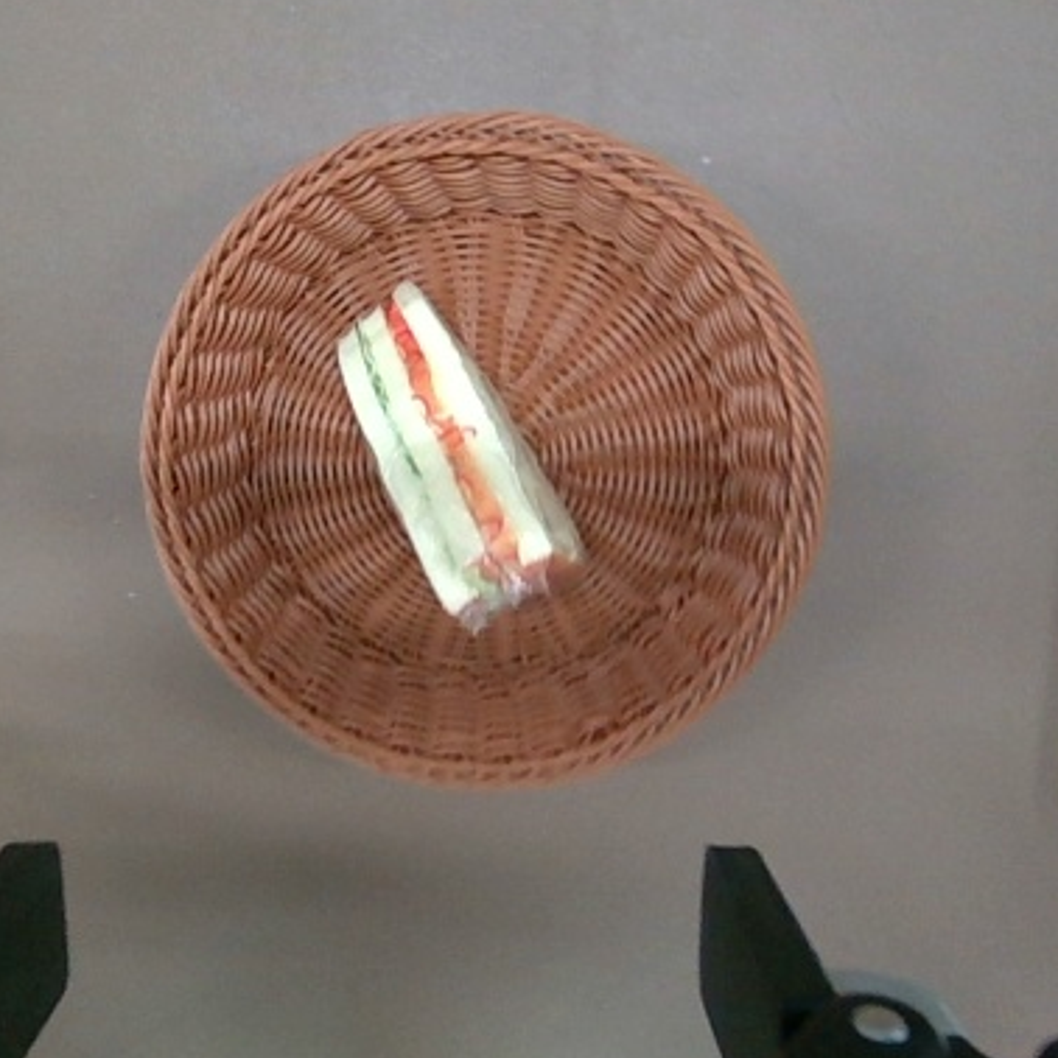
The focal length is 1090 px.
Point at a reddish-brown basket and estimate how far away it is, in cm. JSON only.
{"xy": [242, 555], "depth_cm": 50.7}
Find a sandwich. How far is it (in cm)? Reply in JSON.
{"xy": [457, 457], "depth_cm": 41.9}
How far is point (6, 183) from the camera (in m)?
0.499
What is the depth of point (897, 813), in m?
0.549
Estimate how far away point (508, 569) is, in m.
0.396
